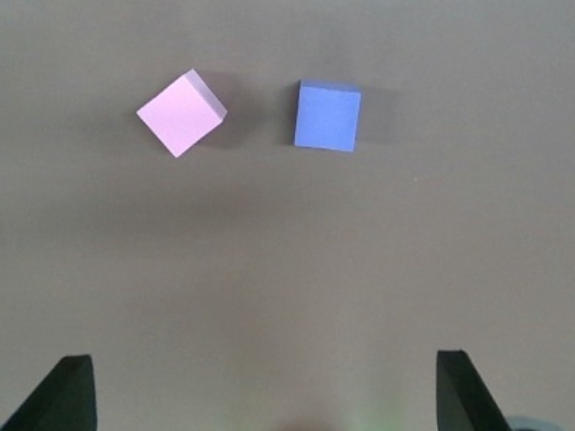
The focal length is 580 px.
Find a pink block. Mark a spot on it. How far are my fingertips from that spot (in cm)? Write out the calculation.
Where the fingertips would meet: at (266, 362), depth ≈ 16.4 cm
Pink block: at (186, 111), depth ≈ 56.4 cm
Forward = object depth - fingertip depth = 56.4 - 16.4 = 40.0 cm
Right of the fingertips ≈ -10.4 cm
Down from the fingertips ≈ -9.9 cm
Total distance = sqrt(forward^2 + right^2 + down^2) = sqrt(40.0^2 + (-10.4)^2 + (-9.9)^2) = 42.5 cm
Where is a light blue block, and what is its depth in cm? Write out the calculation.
Pixel: (328, 105)
Opposite edges: (324, 149), (331, 82)
Span in pixels = sqrt((331 - 324)^2 + (149 - 82)^2) = 67 px
Real span ≈ 6.6 cm
Distance from the camera = focal length * real span / span in pixels = 580 * 6.6 / 67 = 57.1 cm
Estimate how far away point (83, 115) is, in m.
0.628
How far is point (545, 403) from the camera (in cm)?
71.7
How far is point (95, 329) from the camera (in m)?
0.691
